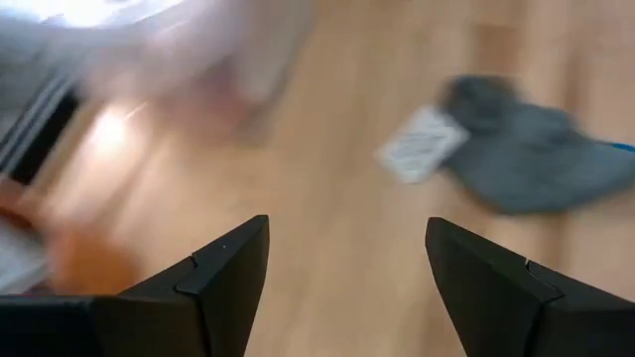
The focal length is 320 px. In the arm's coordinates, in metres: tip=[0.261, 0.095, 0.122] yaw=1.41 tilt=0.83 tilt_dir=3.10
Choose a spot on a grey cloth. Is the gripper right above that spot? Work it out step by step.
Grey cloth: at (532, 167)
Going straight down, the gripper lands at: (358, 288)
Offset right in the image ~ 0.123 m
Offset up in the image ~ 0.073 m
Image right, in the arm's axes = (cos(yaw), sin(yaw)) = (cos(1.41), sin(1.41)) = (0.160, 0.987)
Image up, in the arm's axes = (-sin(yaw), cos(yaw)) = (-0.987, 0.160)
Move = offset right * image right + offset up * image up = 0.123 * (0.160, 0.987) + 0.073 * (-0.987, 0.160) = (-0.052, 0.133) m
New position = tip + move = (0.261, 0.095) + (-0.052, 0.133) = (0.209, 0.228) m
Length of the move = sqrt((-0.052)**2 + 0.133**2) = 0.143 m
Lined up (within 0.02 m)? 0.143 >= 0.02, so no
